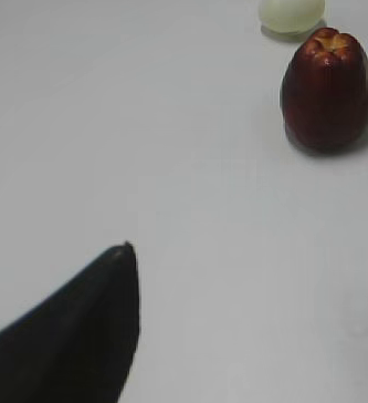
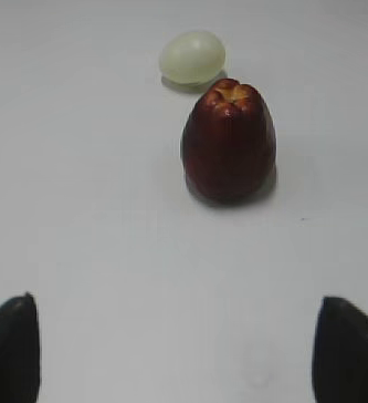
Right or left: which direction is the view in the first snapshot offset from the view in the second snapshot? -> left
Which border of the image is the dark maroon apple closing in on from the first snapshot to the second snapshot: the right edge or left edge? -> left edge
